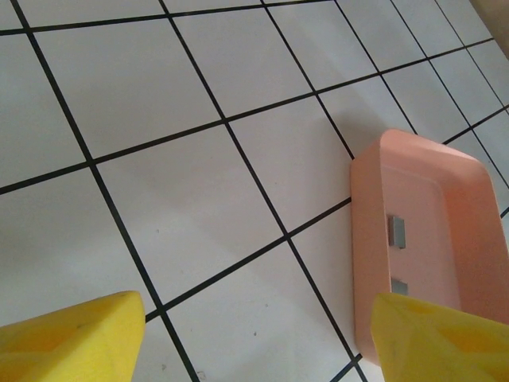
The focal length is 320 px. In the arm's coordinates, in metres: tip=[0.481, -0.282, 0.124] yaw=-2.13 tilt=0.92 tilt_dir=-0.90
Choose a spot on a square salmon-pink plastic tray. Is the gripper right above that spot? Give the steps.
Square salmon-pink plastic tray: pixel (409, 177)
Where the gripper would land: (182, 313)
Offset right in the picture ≈ 0.204 m
Offset up in the picture ≈ 0.123 m
Picture right, in the arm's axes = (cos(yaw), sin(yaw)) = (cos(-2.13), sin(-2.13)) = (-0.531, -0.848)
Picture up, in the arm's axes = (-sin(yaw), cos(yaw)) = (0.848, -0.531)
Move = offset right * picture right + offset up * picture up = 0.204 * (-0.531, -0.848) + 0.123 * (0.848, -0.531) = (-0.004, -0.238) m
New position = tip + move = (0.481, -0.282) + (-0.004, -0.238) = (0.477, -0.520) m
Length of the move = sqrt((-0.004)^2 + (-0.238)^2) = 0.238 m
Lined up (within 0.02 m)? 0.238 >= 0.02, so no
